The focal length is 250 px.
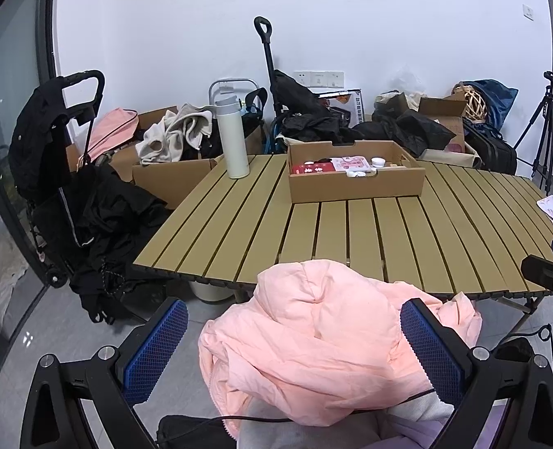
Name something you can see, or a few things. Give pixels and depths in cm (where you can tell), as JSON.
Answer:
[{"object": "tripod", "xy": [545, 116]}, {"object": "slatted table", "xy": [377, 227], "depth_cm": 46.0}, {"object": "black stroller", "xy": [56, 162]}, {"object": "crumpled pink jacket", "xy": [319, 339], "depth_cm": 24.2}, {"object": "white bottle", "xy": [232, 143], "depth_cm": 63.5}, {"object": "cardboard tray", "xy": [354, 176], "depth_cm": 50.9}]

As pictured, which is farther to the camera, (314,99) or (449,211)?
(314,99)

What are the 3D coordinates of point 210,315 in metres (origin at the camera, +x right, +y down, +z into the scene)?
(-0.265, 0.361, 0.940)

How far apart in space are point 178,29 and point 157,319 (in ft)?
5.17

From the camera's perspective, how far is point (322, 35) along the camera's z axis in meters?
0.96

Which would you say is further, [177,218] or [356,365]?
[177,218]

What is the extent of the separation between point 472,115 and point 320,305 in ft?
4.02

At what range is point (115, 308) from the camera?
73.7cm

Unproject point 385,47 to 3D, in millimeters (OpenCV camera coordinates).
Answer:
(507, -856, 912)

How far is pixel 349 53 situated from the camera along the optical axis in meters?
0.98

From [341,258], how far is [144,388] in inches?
14.82

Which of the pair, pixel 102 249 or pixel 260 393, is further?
pixel 102 249

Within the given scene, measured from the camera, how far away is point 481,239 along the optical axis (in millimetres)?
399

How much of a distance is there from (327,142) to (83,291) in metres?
0.94

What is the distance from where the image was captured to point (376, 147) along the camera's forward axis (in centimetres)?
66.3

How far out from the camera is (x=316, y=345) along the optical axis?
0.777 feet

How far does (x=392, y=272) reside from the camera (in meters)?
0.36

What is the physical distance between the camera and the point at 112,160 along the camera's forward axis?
3.522 ft
